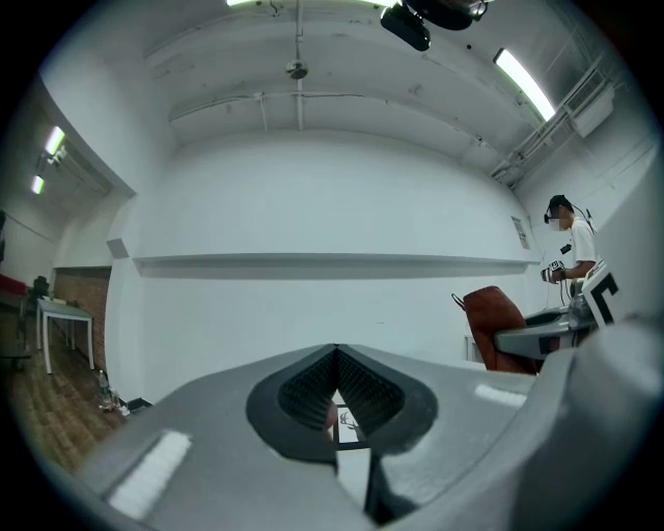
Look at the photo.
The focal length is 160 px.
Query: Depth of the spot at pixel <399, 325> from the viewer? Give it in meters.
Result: Roughly 1.04 meters from the viewpoint.
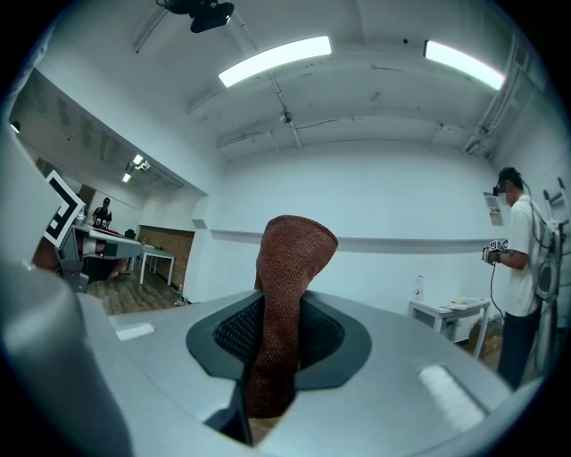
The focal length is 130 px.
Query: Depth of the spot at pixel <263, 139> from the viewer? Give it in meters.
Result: Roughly 2.03 meters from the viewpoint.
